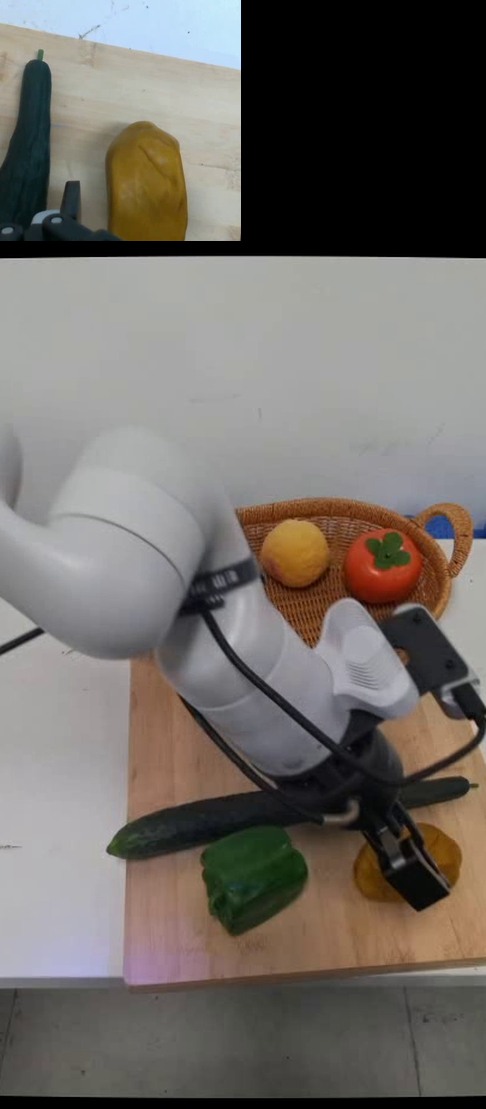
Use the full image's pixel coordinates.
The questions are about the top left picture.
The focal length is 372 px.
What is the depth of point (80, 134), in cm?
27.0
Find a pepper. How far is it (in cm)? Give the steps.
Pixel: (147, 185)
Opposite edges: (107, 188), (185, 185)
Apparent size = √((185 - 107)² + (188 - 185)²) = 78 px
Actual size ≈ 4.5 cm
Distance from the camera = focal length × actual size / apparent size = 372 × 4.5 / 78 = 21.5 cm
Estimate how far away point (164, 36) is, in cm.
31.3
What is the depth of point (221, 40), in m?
0.32
